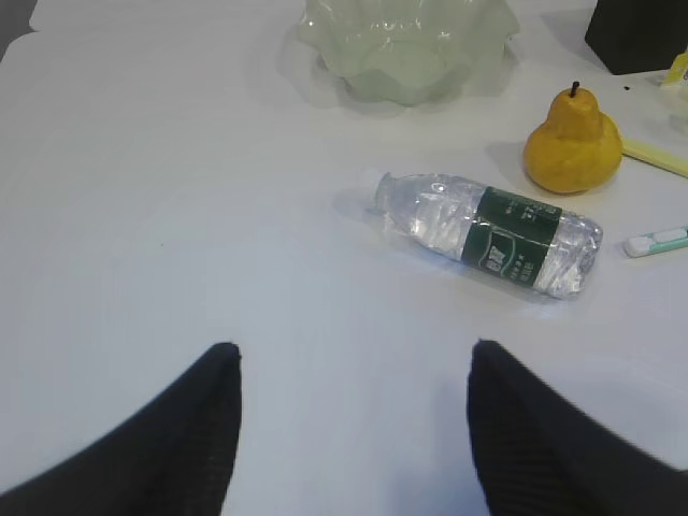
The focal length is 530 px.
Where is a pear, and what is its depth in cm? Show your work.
Position in the image: (572, 148)
Edges: (542, 123), (615, 172)
Size in the image = sqrt((615 - 542)^2 + (172 - 123)^2) = 88 px
Actual size: about 7.0 cm
Depth = focal length * actual size / size in the image = 530 * 7.0 / 88 = 42.2 cm
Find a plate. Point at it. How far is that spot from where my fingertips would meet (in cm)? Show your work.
Where the fingertips would meet: pixel (354, 379), depth: about 12.0 cm
Plate: pixel (409, 49), depth: about 59.6 cm
Forward = object depth - fingertip depth = 59.6 - 12.0 = 47.6 cm
Right of the fingertips: about 7.0 cm
Down from the fingertips: about -24.6 cm
Straight-line distance = sqrt(forward^2 + right^2 + down^2) = sqrt(47.6^2 + 7.0^2 + (-24.6)^2) = 54.0 cm
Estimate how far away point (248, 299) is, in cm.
40.1
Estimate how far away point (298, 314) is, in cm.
39.2
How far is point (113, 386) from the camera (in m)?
0.36
